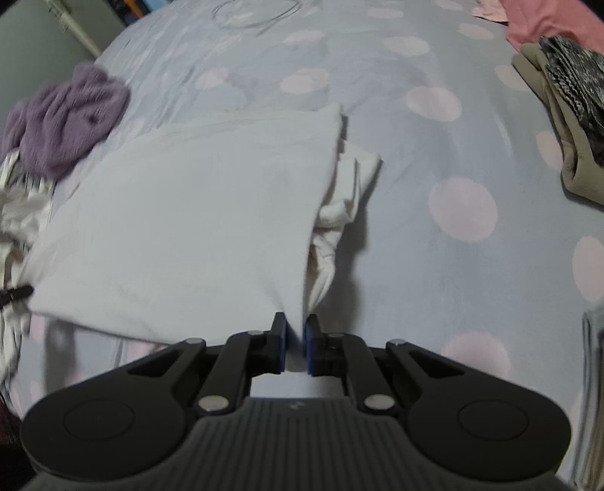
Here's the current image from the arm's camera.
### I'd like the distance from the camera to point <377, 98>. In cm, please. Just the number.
30.9

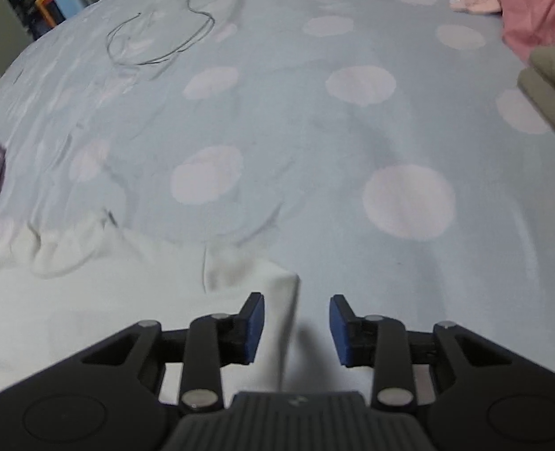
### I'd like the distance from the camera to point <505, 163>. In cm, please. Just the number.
23.8

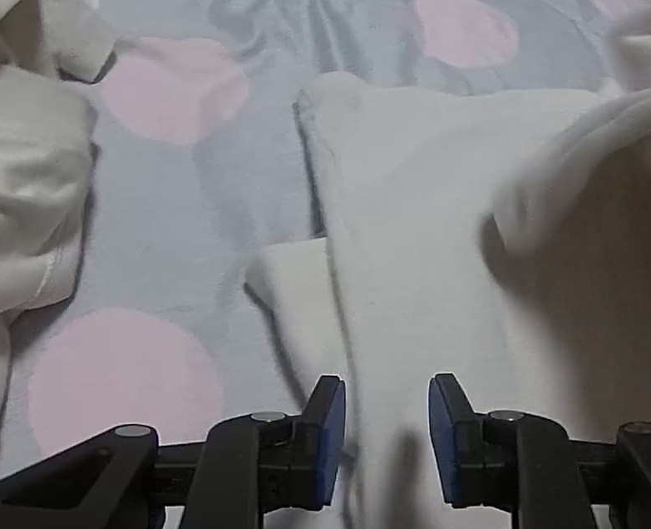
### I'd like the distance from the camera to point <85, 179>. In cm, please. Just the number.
22.4

